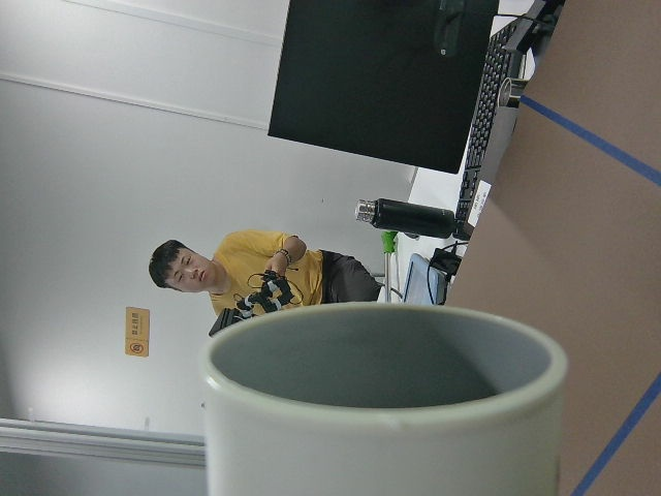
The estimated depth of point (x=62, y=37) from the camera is 2.34 metres.
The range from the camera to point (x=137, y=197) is 2.70 metres.
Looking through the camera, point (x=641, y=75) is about 0.46 metres away.
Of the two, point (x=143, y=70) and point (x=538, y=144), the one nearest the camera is point (x=538, y=144).
